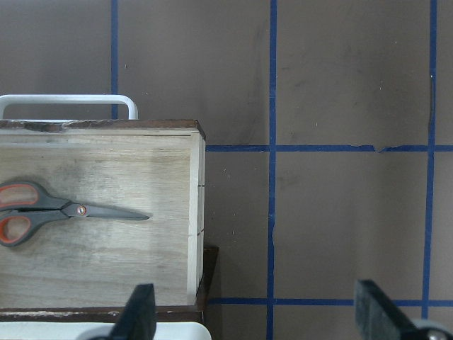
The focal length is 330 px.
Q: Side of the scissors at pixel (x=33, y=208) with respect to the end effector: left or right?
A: left
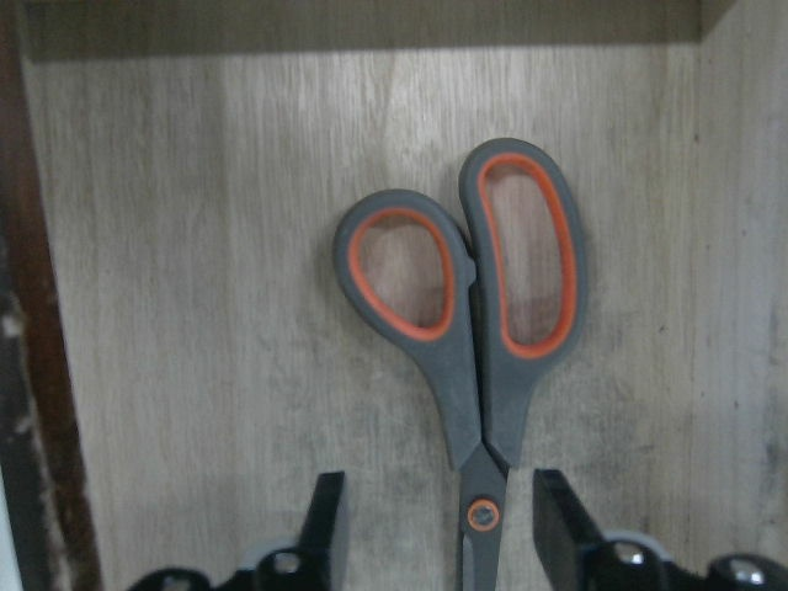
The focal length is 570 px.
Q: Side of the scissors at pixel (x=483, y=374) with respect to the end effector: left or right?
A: right
